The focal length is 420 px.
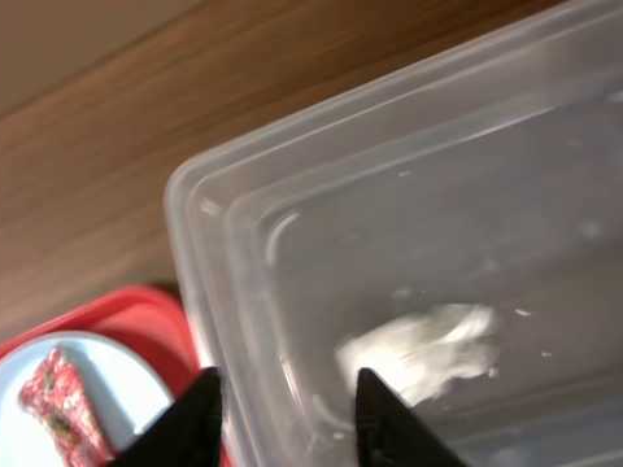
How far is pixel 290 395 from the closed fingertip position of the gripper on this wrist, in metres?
0.19

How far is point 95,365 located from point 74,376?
0.02 metres

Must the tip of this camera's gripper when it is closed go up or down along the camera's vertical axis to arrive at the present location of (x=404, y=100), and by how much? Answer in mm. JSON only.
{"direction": "up", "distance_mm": 102}

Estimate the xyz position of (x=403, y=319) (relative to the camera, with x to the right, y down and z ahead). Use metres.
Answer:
(0.058, 0.055, 0.272)

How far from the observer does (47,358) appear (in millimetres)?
292

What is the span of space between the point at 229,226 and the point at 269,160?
0.11 meters

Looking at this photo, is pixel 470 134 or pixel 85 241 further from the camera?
pixel 85 241

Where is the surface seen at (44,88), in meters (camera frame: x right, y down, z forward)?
(-0.230, -0.125, 0.348)

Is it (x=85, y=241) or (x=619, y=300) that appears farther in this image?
(x=85, y=241)

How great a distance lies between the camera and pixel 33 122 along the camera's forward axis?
34.7 centimetres

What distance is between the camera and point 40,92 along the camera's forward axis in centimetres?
34.9

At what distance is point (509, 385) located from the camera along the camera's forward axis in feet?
0.84

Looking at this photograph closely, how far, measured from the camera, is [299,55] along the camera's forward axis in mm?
319

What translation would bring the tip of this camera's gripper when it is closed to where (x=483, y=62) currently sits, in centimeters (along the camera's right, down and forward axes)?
(8.5, -11.3, 10.3)

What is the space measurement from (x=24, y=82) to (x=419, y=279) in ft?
1.16

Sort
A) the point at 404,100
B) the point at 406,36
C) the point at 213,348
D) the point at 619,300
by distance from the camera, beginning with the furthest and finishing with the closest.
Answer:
the point at 406,36
the point at 619,300
the point at 404,100
the point at 213,348

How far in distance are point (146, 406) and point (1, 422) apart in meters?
0.12

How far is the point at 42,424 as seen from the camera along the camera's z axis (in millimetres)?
294

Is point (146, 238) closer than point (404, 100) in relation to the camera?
No

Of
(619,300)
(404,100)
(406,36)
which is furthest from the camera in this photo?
(406,36)

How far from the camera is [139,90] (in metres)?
0.34

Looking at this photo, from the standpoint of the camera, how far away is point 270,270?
0.950 ft

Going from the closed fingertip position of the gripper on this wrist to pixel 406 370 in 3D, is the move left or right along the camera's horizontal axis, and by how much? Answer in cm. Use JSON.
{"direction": "right", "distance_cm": 6.5}

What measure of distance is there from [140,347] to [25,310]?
0.11 metres

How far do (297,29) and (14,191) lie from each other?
0.27 meters

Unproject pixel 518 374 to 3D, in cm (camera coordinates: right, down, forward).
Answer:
(12.4, 8.4, 25.8)

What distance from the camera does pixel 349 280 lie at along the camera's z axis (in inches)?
11.07
